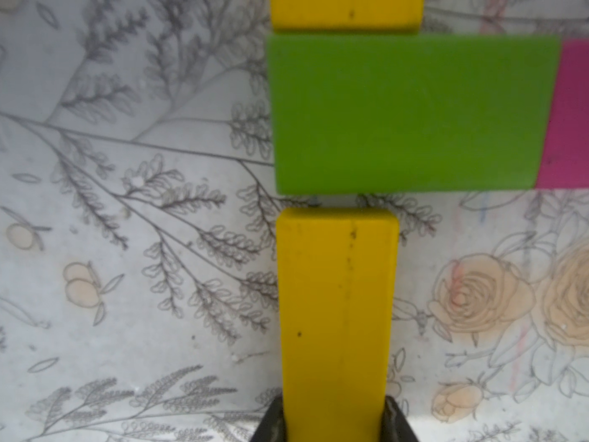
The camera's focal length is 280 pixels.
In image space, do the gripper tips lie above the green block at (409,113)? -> No.
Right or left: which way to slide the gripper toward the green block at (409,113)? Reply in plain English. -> The green block at (409,113) is positioned to the gripper's right.
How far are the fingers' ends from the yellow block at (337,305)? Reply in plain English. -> From the fingertips, the distance to the yellow block at (337,305) comes to 43 mm.
